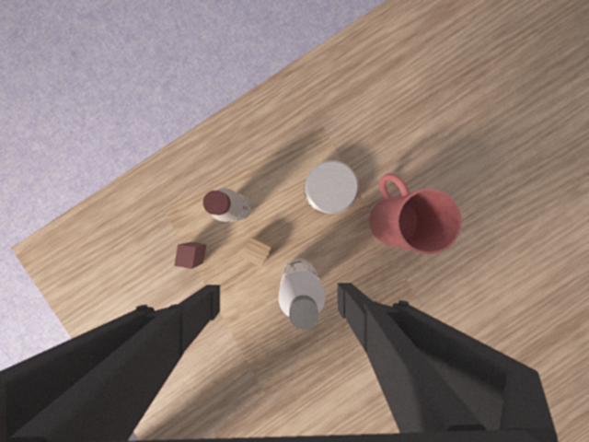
Prompt: Estimate the camera's range to the bottle near <301, 290>. No need to be exact. Tell me briefly.
Response: From the lens, the bottle near <301, 290> is about 24 centimeters away.

Prompt: Checking: how far is the surface at <305, 45> from my camera right now? No need to be exact. Tell me briefly.
Response: Measured from the camera, the surface at <305, 45> is 116 centimeters away.

Prompt: How far is the can near <330, 187> from me, looking through this camera? No need to be exact. Tell me briefly.
Response: From the viewpoint of this photo, the can near <330, 187> is 34 centimeters away.

Prompt: Would you say the block near <257, 250> is behind the surface at <134, 111>, depth-wise, from the camera's view? Write 1 for yes and 0 for no.
Response: 0

